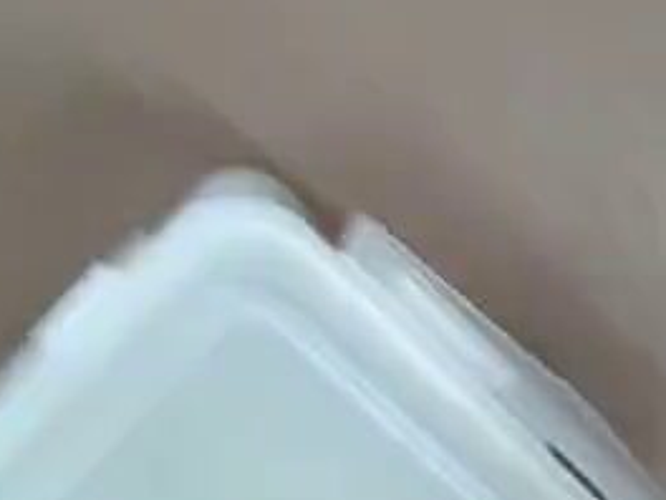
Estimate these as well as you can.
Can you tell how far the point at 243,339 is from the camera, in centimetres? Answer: about 19.1 cm
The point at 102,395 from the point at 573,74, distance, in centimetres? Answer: about 19.6 cm
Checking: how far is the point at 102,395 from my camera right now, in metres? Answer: about 0.197 m
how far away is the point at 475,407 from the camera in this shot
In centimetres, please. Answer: about 21.9 cm
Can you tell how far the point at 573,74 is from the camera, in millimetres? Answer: about 323 mm
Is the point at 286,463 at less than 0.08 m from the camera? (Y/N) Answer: N
